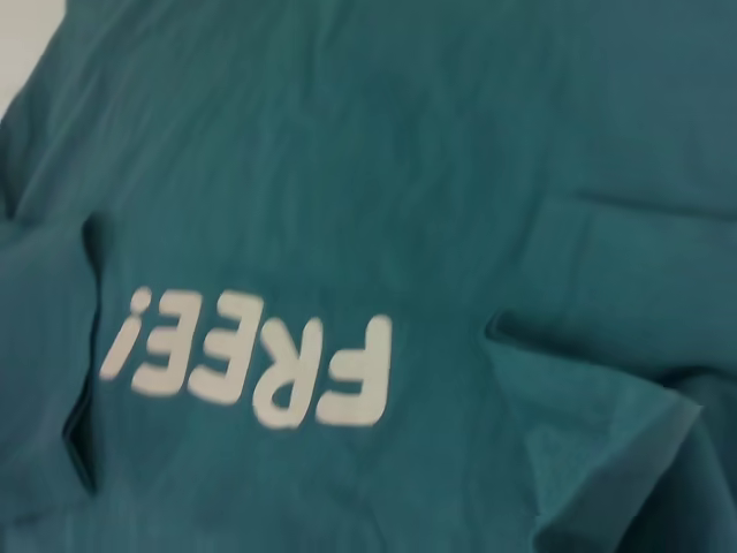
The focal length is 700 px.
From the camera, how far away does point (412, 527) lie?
0.266m

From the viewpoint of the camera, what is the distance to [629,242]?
263 mm

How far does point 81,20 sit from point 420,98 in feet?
1.034

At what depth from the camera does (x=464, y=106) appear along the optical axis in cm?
32.4

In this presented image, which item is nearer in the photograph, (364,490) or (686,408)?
(686,408)

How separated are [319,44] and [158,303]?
6.56 inches

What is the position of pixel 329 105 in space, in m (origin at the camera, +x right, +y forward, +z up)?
(-0.024, 0.366, 0.091)

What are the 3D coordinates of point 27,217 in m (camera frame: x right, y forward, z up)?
(-0.221, 0.448, 0.040)

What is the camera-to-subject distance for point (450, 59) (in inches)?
13.30

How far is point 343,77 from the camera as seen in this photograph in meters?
0.368

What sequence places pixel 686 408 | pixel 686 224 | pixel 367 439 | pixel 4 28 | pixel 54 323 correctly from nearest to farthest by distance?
pixel 686 408
pixel 686 224
pixel 367 439
pixel 54 323
pixel 4 28

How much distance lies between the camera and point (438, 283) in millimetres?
298

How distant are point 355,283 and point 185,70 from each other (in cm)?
20.6

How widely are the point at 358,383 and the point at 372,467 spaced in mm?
36

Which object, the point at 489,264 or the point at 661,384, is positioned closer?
the point at 661,384

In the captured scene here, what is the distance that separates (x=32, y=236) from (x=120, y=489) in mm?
178

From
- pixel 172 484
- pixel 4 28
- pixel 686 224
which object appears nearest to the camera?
pixel 686 224

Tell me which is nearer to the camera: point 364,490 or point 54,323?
point 364,490

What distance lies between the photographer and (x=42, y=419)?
376 mm

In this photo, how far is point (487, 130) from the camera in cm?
31.3

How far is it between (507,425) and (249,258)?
0.161 metres

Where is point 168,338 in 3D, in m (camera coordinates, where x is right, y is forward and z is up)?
(-0.107, 0.363, -0.030)

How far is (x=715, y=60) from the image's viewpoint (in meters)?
0.273
